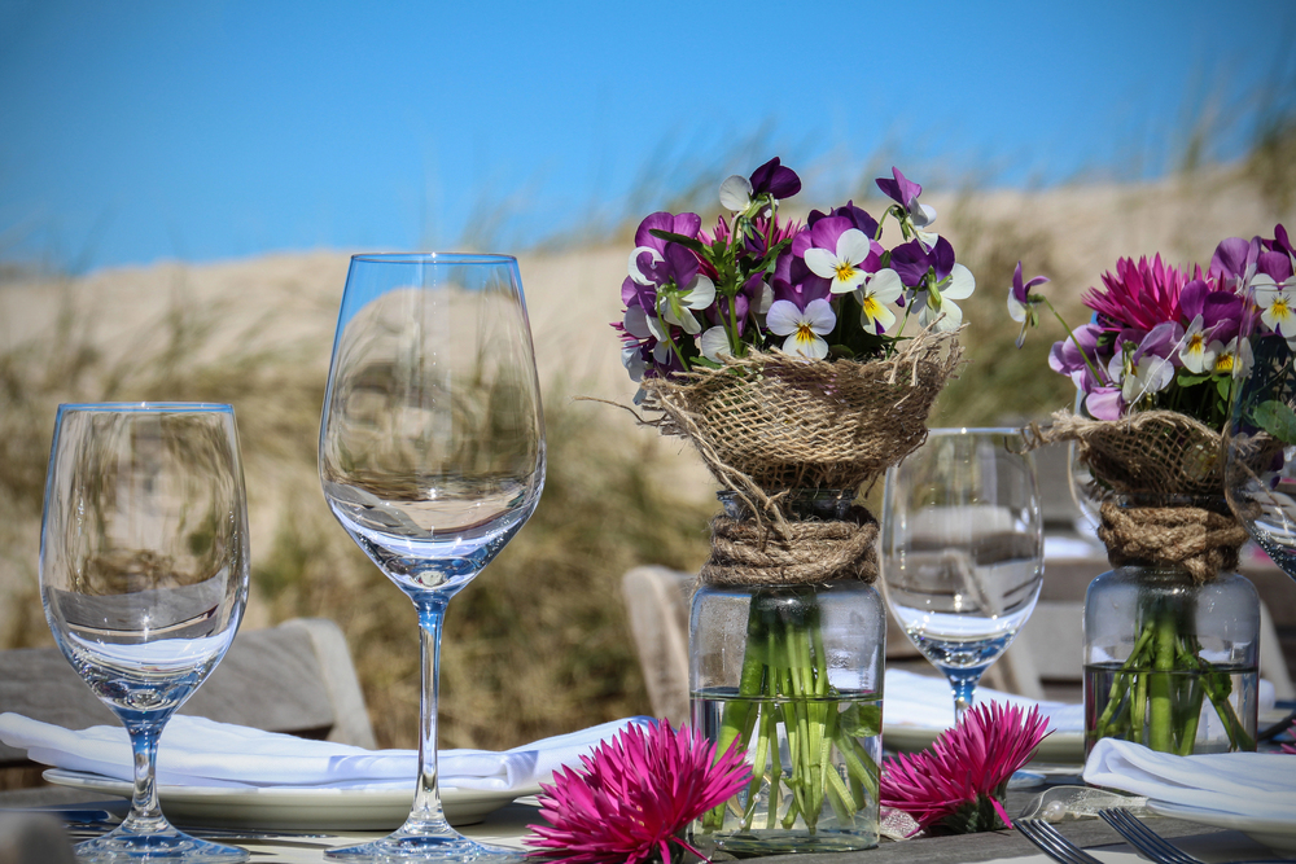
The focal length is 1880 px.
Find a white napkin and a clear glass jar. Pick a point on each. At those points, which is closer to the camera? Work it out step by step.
White napkin: pixel (940, 702), depth ≈ 98.2 cm
Clear glass jar: pixel (791, 705), depth ≈ 71.3 cm
Depths: 71.3 < 98.2
Closer: clear glass jar
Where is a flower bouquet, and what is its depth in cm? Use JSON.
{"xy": [789, 474], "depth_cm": 74.5}
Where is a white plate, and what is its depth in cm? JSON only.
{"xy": [293, 803], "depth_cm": 77.6}
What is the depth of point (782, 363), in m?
0.728
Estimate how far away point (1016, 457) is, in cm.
89.9
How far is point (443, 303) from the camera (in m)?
0.730
